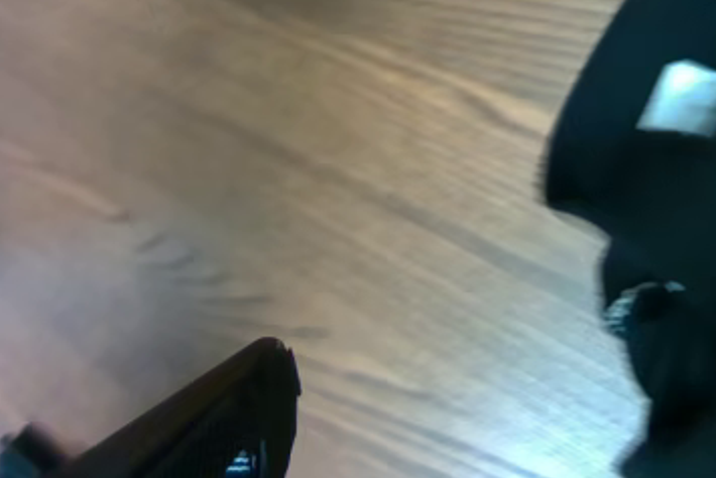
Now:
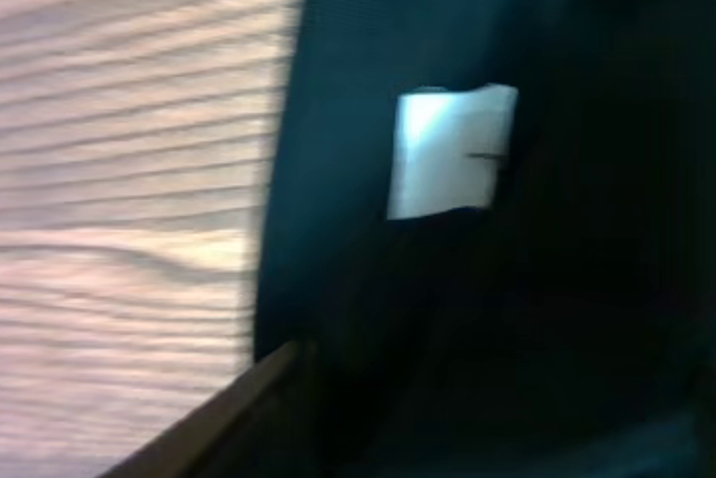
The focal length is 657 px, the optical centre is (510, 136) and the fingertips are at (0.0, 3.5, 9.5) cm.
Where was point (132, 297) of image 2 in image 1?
[464, 122]
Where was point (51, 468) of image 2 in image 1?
[386, 200]
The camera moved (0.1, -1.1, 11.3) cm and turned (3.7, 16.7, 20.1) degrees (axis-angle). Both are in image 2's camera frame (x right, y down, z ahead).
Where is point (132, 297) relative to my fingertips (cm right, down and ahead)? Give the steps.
Same point in image 1: (464, 122)
Lens distortion: small
With the camera's turn undone = (464, 122) rotated by (-3.7, -16.7, -20.1) degrees = (271, 217)
Disparity in x = 271 - 132 = 139 px
Pixels from centre = 271 - 510 = -239 px
Depth = (focal length · move right - pixels from centre · move ahead) / disparity = (657 · 0.1 - (-239) · 11.3) / 139 = (65.7 - (-2700.7)) / 139 = 2766.4 / 139 = 19.9 cm
Right of the camera ≈ -11.6 cm
Down from the camera ≈ 4.9 cm
Offset = (right, down, depth) - fingertips = (-11.6, 4.9, 19.9) - (0.0, 3.5, 9.5) = (-11.6, 1.4, 10.4) cm
Between the fingers? no
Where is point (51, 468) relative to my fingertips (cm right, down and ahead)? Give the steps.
Same point in image 1: (386, 200)
Lens distortion: small
With the camera's turn undone = (386, 200) rotated by (-3.7, -16.7, -20.1) degrees = (214, 330)
Disparity in x = 214 - 51 = 163 px
Pixels from centre = 214 - 510 = -296 px
Depth = (focal length · move right - pixels from centre · move ahead) / disparity = (657 · 0.1 - (-296) · 11.3) / 163 = (65.7 - (-3344.8)) / 163 = 3410.5 / 163 = 20.9 cm
Right of the camera ≈ -14.8 cm
Down from the camera ≈ 10.7 cm
Offset = (right, down, depth) - fingertips = (-14.8, 10.7, 20.9) - (0.0, 3.5, 9.5) = (-14.8, 7.2, 11.4) cm
Between the fingers? no
